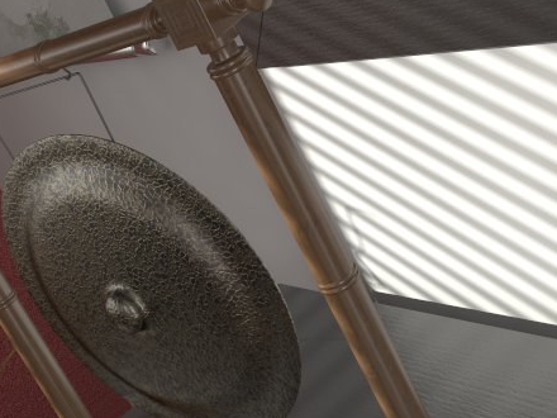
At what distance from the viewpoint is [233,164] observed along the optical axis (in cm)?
139

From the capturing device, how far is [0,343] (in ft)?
7.20

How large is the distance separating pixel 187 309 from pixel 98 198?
0.10 meters

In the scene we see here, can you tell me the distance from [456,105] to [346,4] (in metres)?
0.13

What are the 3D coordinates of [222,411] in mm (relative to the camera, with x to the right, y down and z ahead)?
(-43, 156, 858)

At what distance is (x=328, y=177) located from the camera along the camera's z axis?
4.08 feet

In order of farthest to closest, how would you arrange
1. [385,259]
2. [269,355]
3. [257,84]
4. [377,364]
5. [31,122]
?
[31,122]
[385,259]
[269,355]
[377,364]
[257,84]

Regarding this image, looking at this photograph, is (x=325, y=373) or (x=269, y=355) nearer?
(x=269, y=355)

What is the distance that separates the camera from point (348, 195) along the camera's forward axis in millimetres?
1234

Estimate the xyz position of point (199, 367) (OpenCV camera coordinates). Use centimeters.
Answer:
(-6, 12, 83)

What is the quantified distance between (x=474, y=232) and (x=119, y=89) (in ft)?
1.96

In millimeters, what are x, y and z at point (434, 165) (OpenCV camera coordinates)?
(147, -40, 1088)

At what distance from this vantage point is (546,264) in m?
1.05

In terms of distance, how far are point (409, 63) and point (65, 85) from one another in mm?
747

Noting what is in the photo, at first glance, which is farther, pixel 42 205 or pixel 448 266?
pixel 448 266

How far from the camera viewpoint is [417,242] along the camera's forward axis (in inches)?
46.8

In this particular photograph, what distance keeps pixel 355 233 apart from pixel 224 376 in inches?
18.9

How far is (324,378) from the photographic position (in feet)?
3.64

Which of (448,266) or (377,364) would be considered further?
(448,266)

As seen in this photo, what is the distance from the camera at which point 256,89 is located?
65 cm

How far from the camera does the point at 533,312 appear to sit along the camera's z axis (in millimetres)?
1110

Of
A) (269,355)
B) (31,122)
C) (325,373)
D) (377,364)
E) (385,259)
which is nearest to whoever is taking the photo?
(377,364)

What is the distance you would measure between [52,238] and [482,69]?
0.39 m
